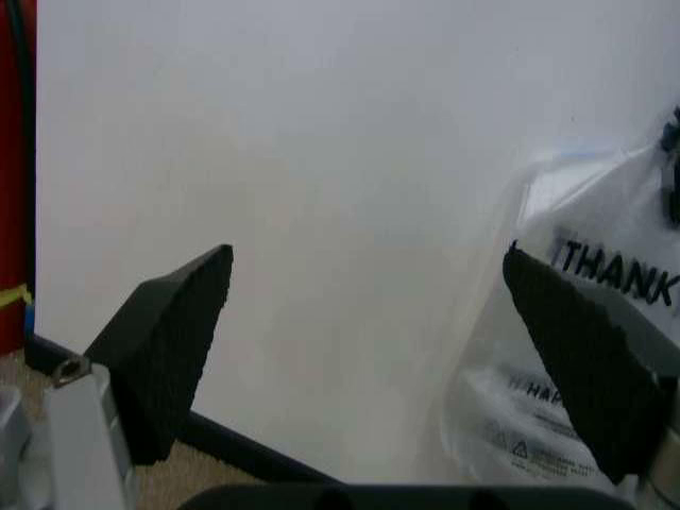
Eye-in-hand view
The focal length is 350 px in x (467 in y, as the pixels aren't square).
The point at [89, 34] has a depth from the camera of 44 centimeters.
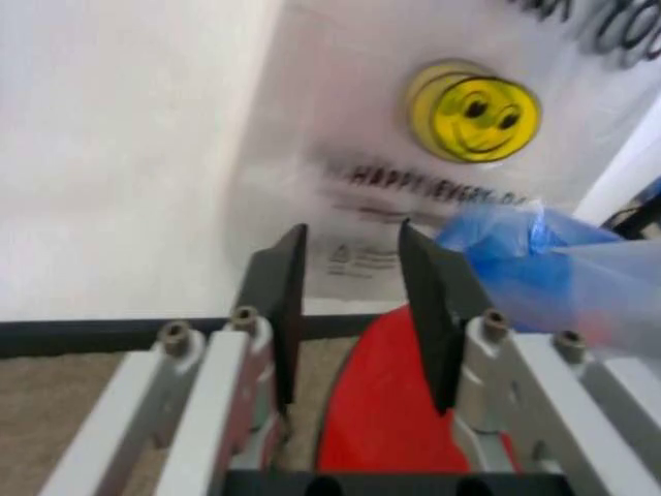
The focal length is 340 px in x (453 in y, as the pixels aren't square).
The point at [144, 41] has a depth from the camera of 20 centimeters.
